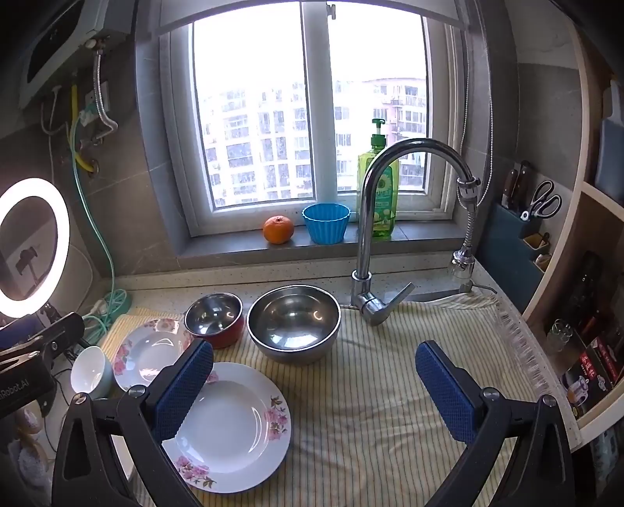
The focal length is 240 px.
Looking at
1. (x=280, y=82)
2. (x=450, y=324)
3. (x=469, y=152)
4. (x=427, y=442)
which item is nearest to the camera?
(x=427, y=442)

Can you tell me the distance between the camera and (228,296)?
1.412ft

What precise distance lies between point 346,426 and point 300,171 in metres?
0.58

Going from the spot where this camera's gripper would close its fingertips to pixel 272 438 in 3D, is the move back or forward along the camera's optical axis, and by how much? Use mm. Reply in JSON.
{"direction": "forward", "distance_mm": 118}

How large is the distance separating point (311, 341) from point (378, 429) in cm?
17.4

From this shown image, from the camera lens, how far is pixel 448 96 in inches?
18.14

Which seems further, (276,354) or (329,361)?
(329,361)

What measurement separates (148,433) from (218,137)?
649 mm

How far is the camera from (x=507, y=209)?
1.438 feet

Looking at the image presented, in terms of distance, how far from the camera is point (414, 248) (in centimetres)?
57.2

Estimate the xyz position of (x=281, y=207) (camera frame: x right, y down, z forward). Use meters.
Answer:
(-0.086, -0.170, 0.621)

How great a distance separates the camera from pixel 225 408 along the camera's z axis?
29.8 cm

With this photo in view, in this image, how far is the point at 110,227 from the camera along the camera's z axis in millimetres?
477

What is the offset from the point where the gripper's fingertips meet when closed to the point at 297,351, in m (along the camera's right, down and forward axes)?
(-0.022, 0.067, 0.172)

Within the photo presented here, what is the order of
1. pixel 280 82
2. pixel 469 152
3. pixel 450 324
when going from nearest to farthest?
1. pixel 450 324
2. pixel 280 82
3. pixel 469 152

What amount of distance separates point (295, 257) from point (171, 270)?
13.43 inches

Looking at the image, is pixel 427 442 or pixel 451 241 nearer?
pixel 427 442

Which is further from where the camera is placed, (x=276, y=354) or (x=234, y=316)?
(x=234, y=316)

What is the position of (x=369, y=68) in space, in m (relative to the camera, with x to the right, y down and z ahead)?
(0.143, -0.515, 0.441)

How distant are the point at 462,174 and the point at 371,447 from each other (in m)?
0.40

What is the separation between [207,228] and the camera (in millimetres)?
633

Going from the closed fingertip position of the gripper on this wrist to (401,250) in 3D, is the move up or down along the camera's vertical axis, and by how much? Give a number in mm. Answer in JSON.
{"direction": "up", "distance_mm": 89}

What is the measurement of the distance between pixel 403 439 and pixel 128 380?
44.8 centimetres

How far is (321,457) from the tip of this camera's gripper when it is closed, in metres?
0.23

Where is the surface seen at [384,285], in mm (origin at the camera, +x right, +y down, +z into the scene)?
(168, 34, 556)

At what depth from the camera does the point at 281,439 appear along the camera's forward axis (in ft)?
0.80

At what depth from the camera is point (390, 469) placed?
21.8cm
